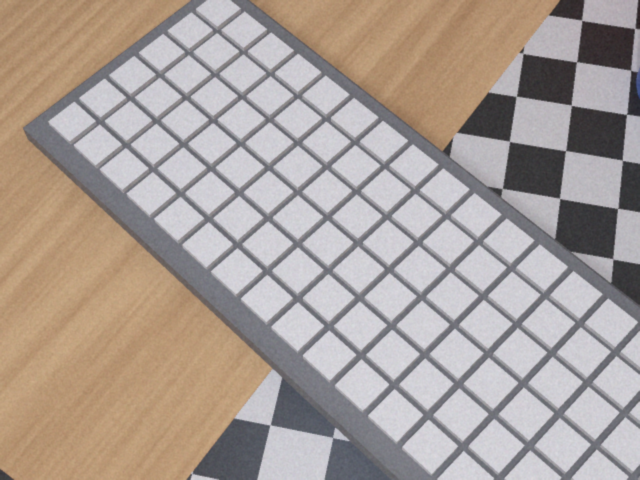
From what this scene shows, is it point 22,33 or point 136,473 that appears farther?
point 22,33

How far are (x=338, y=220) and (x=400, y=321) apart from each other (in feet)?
0.18

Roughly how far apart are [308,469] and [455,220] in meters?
0.13

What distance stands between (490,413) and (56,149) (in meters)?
0.23

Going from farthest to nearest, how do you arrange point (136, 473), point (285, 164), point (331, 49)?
1. point (331, 49)
2. point (285, 164)
3. point (136, 473)

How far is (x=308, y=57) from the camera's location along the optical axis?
542mm

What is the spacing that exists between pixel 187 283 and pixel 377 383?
0.10m

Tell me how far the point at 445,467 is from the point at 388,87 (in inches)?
7.86

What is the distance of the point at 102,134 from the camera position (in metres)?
0.52

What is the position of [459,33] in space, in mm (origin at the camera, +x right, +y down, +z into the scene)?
(72, -106, 566)

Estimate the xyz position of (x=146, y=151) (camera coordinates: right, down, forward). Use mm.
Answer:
(-81, -41, 514)

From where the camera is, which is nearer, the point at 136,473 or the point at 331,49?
the point at 136,473

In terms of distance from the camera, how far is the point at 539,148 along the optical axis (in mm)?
533

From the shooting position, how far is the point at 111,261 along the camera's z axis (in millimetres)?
506

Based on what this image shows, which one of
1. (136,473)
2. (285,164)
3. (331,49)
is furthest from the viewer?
(331,49)

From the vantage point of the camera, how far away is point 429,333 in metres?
0.47

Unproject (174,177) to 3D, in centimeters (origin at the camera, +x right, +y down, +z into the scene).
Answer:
(-6.7, -2.9, 50.7)

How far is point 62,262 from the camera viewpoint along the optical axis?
1.660 ft

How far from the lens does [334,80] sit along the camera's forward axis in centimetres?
53.6

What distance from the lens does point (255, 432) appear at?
0.47 metres

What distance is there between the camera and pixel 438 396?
0.46m

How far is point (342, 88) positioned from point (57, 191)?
14.5cm

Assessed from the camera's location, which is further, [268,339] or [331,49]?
[331,49]
